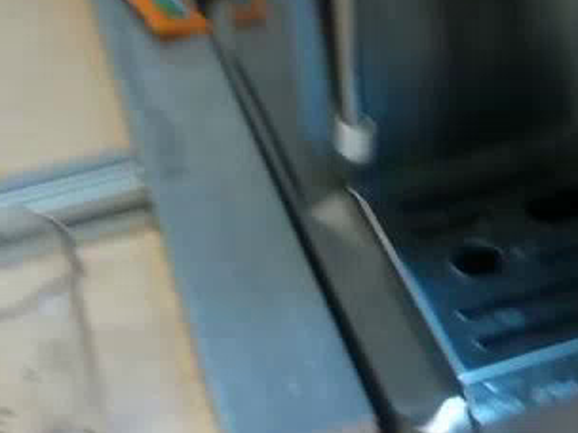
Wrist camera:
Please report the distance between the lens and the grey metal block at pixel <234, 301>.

about 435 millimeters

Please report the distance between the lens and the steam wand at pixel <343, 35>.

about 421 millimeters

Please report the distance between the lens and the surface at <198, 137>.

about 515 millimeters

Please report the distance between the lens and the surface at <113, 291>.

about 520 millimeters

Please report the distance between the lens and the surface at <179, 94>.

about 542 millimeters

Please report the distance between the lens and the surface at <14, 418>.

about 387 millimeters

